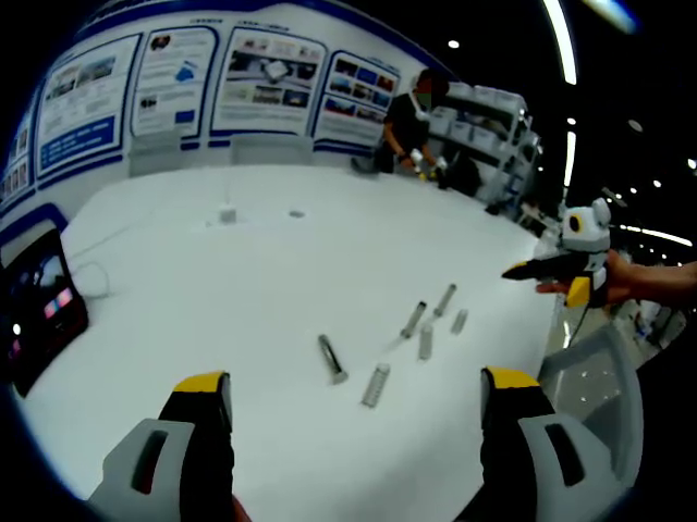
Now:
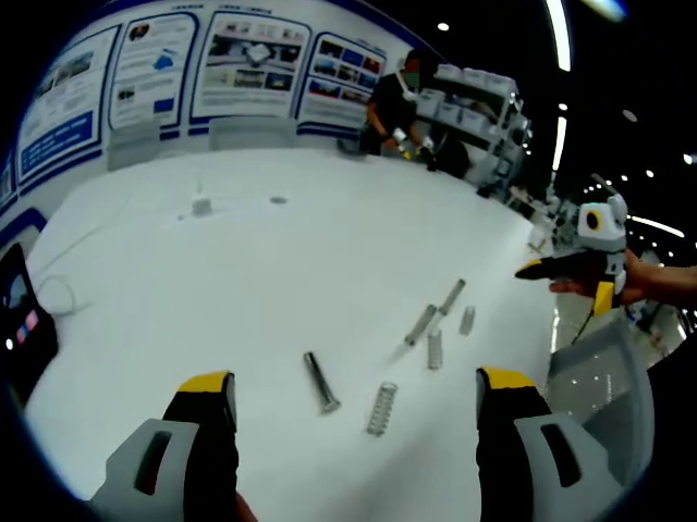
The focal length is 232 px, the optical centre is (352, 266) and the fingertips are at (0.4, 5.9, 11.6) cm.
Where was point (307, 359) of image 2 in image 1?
[321, 340]
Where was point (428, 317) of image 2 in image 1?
[419, 313]
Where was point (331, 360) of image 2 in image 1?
[339, 343]
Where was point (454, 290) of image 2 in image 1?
[447, 294]
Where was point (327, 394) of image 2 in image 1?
[338, 365]
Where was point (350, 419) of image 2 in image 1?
[351, 390]
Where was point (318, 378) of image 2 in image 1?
[330, 354]
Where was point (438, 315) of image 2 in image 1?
[431, 315]
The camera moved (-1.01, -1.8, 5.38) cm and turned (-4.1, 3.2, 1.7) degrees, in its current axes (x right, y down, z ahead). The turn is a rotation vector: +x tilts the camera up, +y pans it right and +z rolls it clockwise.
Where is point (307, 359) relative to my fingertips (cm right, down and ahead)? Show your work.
Match in image 1: (321, 340)
Lens distortion: too large to triangulate
Estimated depth ≈ 20.0 cm
Right of the camera ≈ -4.1 cm
Down from the camera ≈ 8.7 cm
From the fingertips = (right, down, depth) - fingertips = (-4.1, 8.7, 20.0) - (0.4, 5.9, 11.6) = (-4.5, 2.8, 8.4) cm
Between the fingers? no
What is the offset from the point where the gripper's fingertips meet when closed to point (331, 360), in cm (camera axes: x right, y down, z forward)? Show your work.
Match in image 1: (339, 343)
Lens distortion: small
Without the rotation = (339, 343) rotated by (4.1, -3.2, -1.7) degrees = (328, 326)
Disparity in y = 326 - 360 = -34 px
Pixels from centre = 326 - 266 = 60 px
Depth = (focal length · move down - pixels from centre · move ahead) / disparity = (232 · (-1.8) - 60 · 5.38) / (-34) = (-417.6 - 322.8) / (-34) = -740.4 / (-34) = 21.8 cm
Right of the camera ≈ -2.1 cm
Down from the camera ≈ 9.4 cm
From the fingertips = (right, down, depth) - fingertips = (-2.1, 9.4, 21.8) - (0.4, 5.9, 11.6) = (-2.5, 3.5, 10.2) cm
Between the fingers? no
